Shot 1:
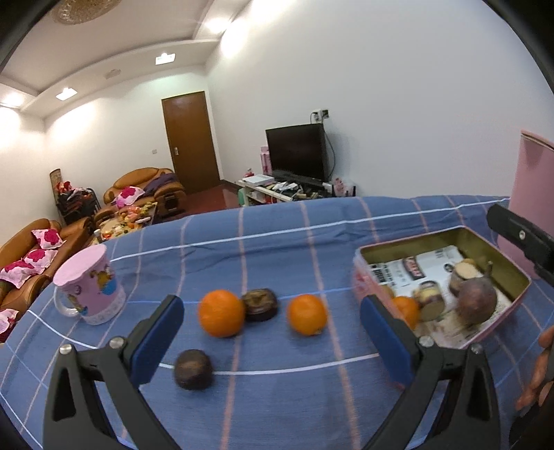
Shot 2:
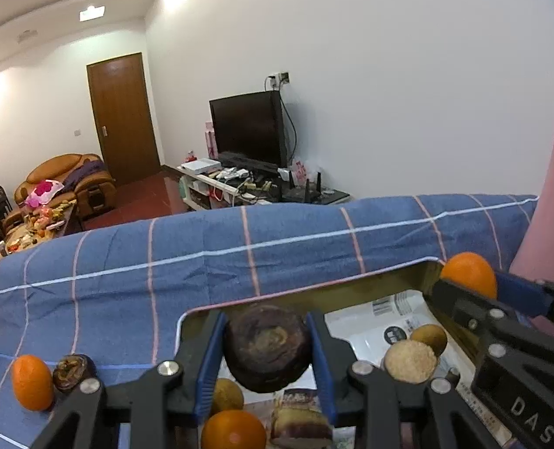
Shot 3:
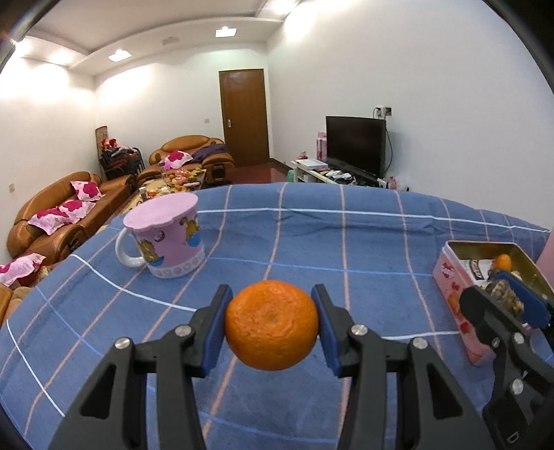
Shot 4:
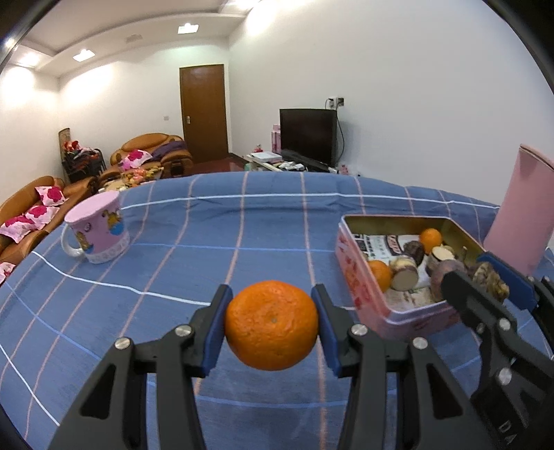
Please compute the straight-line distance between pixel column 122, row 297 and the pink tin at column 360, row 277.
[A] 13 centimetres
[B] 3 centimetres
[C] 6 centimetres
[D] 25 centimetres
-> D
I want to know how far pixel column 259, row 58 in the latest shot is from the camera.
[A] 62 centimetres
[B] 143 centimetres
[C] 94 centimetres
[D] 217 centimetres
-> D
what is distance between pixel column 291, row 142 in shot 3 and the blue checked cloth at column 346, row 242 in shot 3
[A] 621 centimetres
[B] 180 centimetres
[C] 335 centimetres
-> C
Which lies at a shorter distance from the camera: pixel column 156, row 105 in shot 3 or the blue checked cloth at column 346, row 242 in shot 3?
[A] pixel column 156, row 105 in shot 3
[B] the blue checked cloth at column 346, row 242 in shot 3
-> B
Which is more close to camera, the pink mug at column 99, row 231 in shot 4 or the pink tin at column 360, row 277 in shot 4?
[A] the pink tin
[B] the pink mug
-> A
